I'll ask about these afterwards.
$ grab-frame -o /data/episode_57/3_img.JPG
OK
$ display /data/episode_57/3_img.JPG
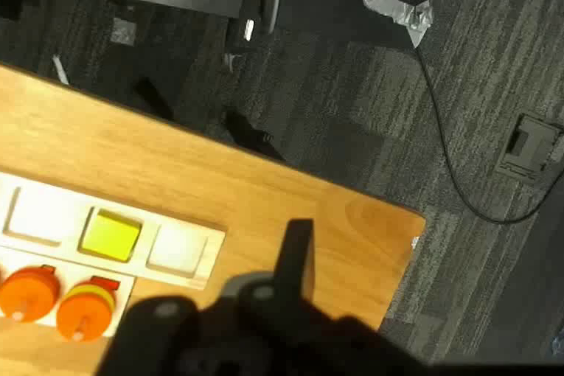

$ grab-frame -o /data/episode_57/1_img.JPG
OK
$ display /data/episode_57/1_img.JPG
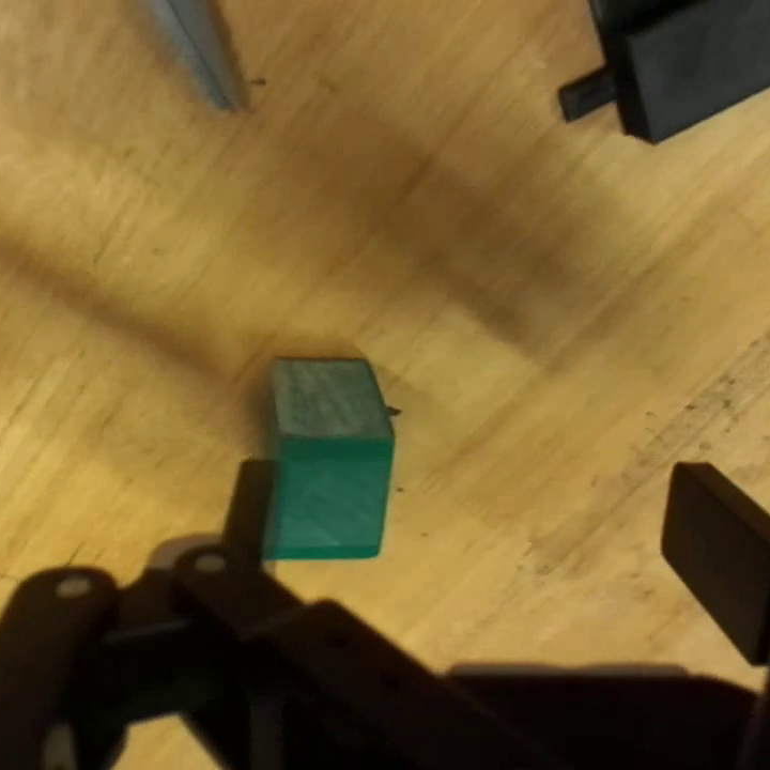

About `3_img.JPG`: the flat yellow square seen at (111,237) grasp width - 4cm
